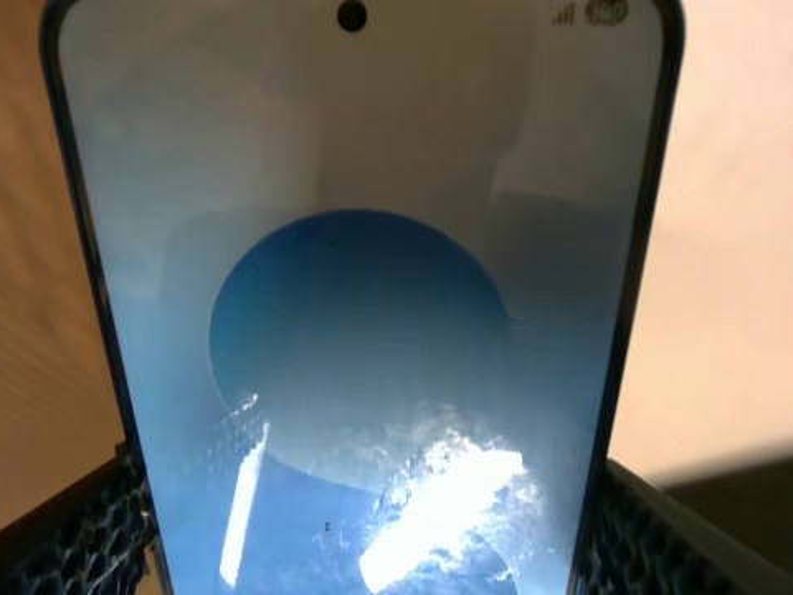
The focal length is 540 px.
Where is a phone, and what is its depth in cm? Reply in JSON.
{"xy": [362, 166], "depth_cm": 7.1}
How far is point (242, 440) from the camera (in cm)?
8.5
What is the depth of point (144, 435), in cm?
8.5
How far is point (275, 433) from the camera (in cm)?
8.5
